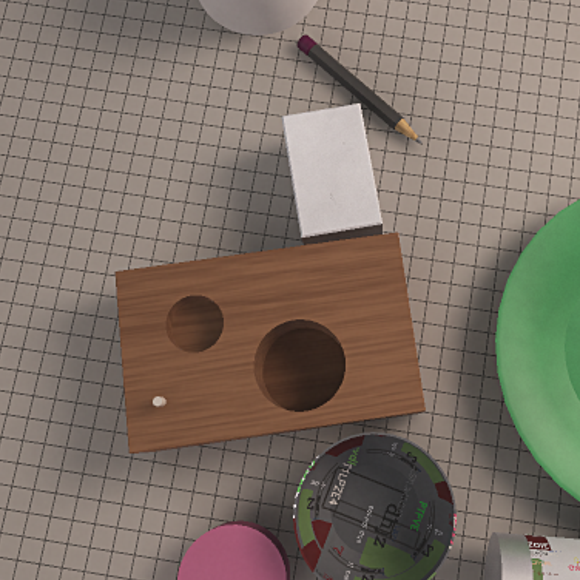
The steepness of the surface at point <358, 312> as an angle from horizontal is 0 deg.
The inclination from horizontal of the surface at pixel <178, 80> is 0 deg.
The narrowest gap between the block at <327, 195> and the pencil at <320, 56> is 1.3 cm.
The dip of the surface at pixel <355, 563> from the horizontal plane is 45 deg.
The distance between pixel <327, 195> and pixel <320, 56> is 10.8 cm.
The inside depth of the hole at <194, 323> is 1.3 cm.
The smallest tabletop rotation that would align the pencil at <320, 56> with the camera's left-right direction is 44 deg.
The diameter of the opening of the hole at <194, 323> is 3.1 cm.
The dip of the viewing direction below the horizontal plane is 78 deg.
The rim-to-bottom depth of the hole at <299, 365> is 3.5 cm.
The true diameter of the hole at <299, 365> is 4.9 cm.
